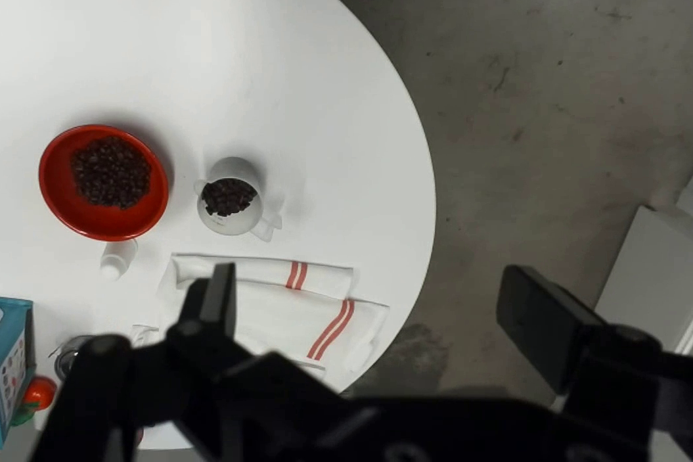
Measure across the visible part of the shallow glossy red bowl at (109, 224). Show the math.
Real size ~ 16.1 cm
Edge pixels: (57, 136), (149, 229)
Size in pixels = sqrt((149 - 57)**2 + (229 - 136)**2) = 131 px
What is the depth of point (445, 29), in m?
1.341
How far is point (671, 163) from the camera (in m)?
1.527
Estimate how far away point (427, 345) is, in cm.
190.5
